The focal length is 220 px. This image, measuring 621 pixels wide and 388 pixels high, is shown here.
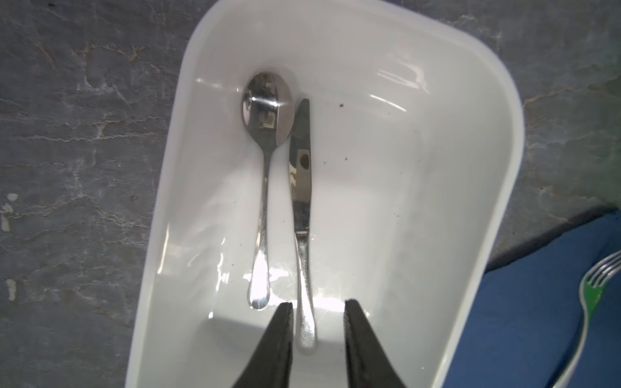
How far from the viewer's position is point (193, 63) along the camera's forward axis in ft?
0.313

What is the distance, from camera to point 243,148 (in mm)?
161

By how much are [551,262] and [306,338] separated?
0.217 metres

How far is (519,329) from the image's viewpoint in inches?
7.54

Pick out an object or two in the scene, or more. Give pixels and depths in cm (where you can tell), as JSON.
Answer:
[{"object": "round-bowled spoon", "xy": [265, 188], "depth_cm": 16.5}, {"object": "glossy white oblong tray", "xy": [437, 168]}, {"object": "knife", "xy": [301, 188], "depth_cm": 16.6}]

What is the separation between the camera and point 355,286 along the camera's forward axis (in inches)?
7.09

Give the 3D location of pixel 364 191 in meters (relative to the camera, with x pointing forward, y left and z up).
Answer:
(0.170, -0.040, -0.001)

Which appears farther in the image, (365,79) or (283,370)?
(365,79)

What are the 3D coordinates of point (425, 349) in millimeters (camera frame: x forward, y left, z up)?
(130, -66, -89)

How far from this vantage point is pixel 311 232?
17.2cm

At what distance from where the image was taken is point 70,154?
159mm

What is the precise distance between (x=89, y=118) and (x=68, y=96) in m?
0.019

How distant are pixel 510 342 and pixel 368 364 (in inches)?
8.68

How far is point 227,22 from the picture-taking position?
0.314ft

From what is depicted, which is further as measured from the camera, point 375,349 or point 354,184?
point 354,184

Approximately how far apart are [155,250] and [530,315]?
290mm

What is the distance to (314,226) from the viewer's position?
17.1 centimetres

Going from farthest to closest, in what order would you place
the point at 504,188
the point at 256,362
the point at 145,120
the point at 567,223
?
the point at 567,223 → the point at 145,120 → the point at 504,188 → the point at 256,362
